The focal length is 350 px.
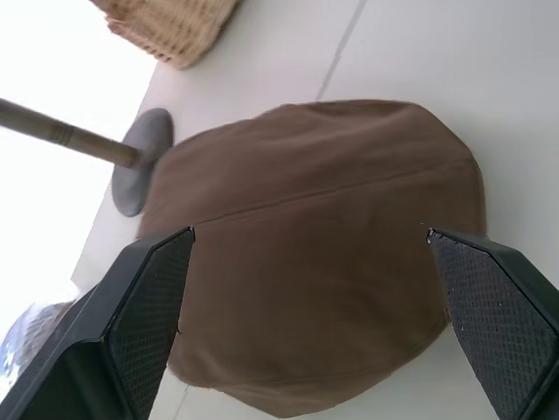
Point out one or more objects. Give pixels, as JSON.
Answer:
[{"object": "cap", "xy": [314, 253]}]

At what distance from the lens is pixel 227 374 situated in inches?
6.11

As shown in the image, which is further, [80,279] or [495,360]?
[80,279]

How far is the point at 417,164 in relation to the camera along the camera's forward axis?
0.521 feet

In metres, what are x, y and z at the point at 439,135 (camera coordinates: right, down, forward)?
(0.080, -0.038, 0.170)

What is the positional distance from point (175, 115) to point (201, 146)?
30.0 centimetres

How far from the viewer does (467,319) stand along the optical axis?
0.085 metres

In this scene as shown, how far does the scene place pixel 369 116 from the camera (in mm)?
194

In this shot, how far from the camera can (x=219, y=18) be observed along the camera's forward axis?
39.0cm

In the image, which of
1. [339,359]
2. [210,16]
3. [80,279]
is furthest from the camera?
[80,279]

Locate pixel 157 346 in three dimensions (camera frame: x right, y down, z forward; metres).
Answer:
(-0.027, 0.029, 0.074)

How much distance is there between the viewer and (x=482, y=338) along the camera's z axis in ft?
0.258

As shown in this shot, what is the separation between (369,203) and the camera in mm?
152

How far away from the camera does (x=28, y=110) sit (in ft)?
1.270

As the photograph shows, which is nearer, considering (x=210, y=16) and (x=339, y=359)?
(x=339, y=359)

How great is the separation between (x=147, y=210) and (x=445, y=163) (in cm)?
16.4

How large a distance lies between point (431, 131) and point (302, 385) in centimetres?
13.5

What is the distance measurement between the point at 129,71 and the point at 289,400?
0.618m
